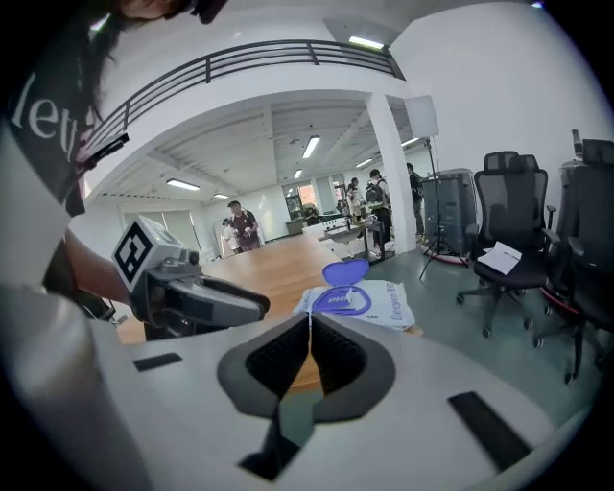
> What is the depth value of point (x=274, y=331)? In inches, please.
It's 3 in away.
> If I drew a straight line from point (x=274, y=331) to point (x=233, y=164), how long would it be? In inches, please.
Around 176 in, point to point.
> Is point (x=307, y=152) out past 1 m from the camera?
Yes.
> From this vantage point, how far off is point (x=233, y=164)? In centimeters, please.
About 344 cm from the camera.
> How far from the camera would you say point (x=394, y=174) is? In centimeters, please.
About 172 cm from the camera.
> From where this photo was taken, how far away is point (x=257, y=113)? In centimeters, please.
Looks like 180 cm.
